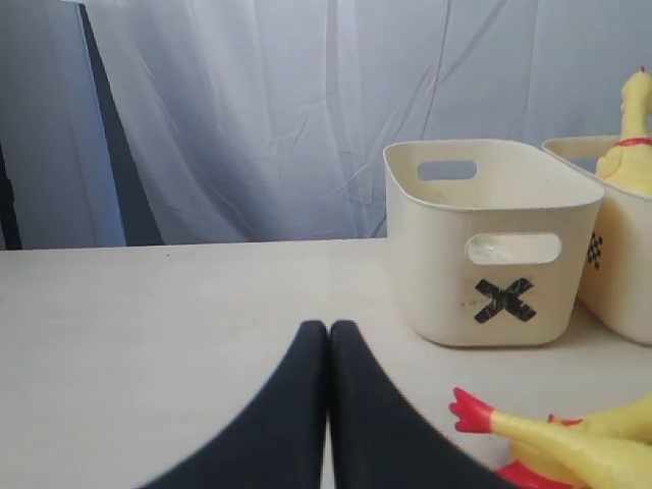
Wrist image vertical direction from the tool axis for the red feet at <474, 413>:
Down.
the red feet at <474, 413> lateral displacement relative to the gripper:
Right: 0.094m.
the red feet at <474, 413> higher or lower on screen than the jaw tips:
Lower.
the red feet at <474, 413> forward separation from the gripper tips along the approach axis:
0.158m.
